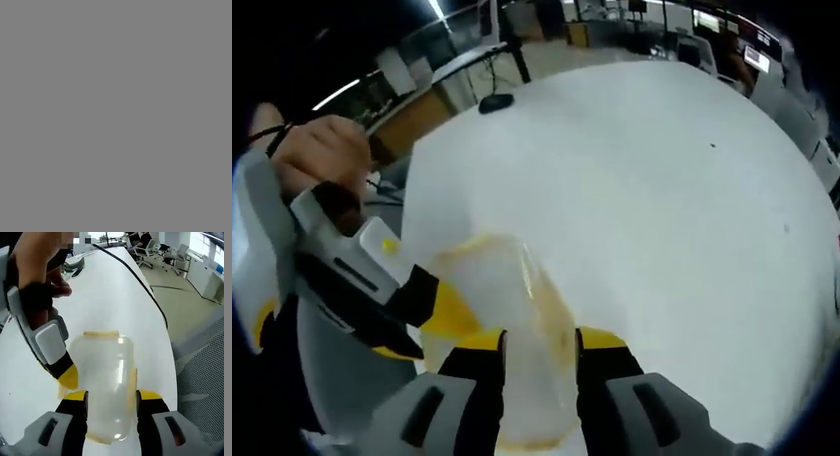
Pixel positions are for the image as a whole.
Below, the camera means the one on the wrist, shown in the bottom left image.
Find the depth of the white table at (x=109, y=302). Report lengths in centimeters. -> 31.2 centimeters
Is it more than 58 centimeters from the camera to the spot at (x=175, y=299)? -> yes
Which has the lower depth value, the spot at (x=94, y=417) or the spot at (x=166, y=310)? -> the spot at (x=94, y=417)
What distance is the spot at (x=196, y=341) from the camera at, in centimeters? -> 15.2 centimeters
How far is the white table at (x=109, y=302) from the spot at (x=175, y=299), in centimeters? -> 161.3 centimeters
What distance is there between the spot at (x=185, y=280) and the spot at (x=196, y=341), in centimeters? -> 272.0 centimeters
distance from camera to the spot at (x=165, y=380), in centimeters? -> 18.1 centimeters
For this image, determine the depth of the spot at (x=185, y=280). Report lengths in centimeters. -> 158.3 centimeters
